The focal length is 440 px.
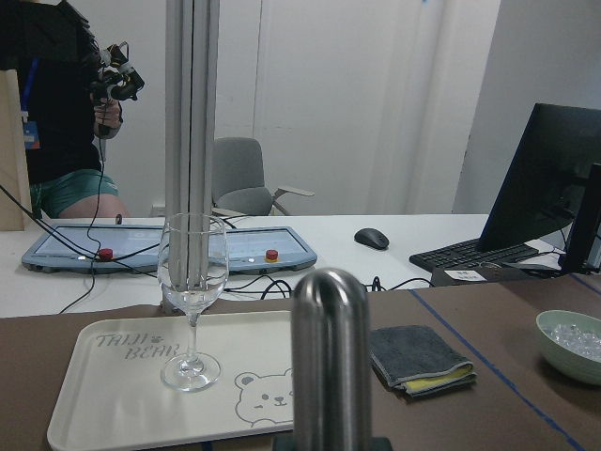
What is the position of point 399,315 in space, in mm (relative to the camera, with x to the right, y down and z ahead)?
(162, 143, 718)

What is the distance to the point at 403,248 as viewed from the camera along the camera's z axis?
4.256 ft

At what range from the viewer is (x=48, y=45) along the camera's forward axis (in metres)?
1.020

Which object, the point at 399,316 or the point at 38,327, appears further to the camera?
the point at 399,316

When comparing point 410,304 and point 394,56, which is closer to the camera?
point 410,304

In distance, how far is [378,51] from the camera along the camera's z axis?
2697 millimetres

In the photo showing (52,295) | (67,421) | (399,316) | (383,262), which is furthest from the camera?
(383,262)

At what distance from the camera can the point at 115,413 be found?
0.460 m

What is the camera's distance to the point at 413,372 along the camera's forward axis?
1.825 feet

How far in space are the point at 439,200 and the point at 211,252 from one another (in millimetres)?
2223

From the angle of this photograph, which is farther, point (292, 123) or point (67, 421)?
point (292, 123)

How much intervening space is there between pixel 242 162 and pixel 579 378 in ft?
5.878

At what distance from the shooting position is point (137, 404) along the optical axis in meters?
0.476

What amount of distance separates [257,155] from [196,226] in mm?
1795

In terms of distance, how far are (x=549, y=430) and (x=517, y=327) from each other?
0.776 ft

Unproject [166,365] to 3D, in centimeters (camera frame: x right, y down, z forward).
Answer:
(-16.5, 16.9, 53.7)

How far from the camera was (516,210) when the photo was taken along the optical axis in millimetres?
938

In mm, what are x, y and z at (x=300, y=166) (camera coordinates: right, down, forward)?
(-6, -395, 2813)

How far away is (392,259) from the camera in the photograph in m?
1.203

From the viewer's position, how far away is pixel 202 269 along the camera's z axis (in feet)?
1.525

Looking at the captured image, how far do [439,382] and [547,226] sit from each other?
71.6 cm

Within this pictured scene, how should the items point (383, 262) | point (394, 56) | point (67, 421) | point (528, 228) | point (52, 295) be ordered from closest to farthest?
point (67, 421) → point (52, 295) → point (528, 228) → point (383, 262) → point (394, 56)

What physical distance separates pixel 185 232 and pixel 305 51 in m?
2.362
